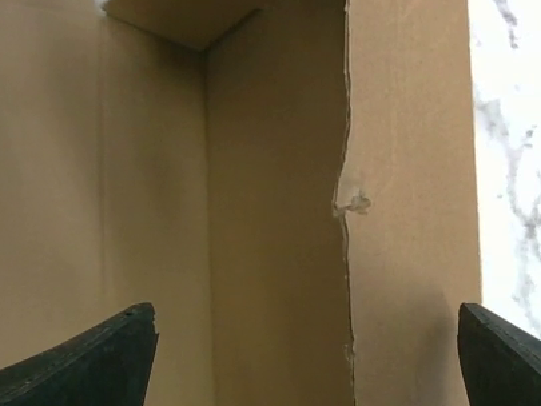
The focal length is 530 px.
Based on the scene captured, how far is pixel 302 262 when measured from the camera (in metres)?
0.24

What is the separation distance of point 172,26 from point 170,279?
0.463 feet

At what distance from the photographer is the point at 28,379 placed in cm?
9.3

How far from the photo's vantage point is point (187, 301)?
30.4cm

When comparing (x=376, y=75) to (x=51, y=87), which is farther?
(x=51, y=87)

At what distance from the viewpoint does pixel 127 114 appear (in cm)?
30.6

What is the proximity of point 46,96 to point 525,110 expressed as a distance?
1.140 feet

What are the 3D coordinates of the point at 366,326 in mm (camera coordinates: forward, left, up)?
(133, -25, -32)

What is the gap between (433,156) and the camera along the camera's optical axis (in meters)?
0.16

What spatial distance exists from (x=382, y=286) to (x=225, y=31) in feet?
0.68

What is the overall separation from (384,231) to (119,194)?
195mm

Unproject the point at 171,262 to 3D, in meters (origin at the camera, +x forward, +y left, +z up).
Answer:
(0.303, 0.056, -0.034)

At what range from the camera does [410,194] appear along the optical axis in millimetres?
149

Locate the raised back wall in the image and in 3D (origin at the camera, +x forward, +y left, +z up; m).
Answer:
[408,258], at (0.145, -0.039, -0.016)

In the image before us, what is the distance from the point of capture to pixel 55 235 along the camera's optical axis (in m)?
0.29

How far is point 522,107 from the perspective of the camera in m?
0.41

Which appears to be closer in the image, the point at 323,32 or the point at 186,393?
the point at 323,32
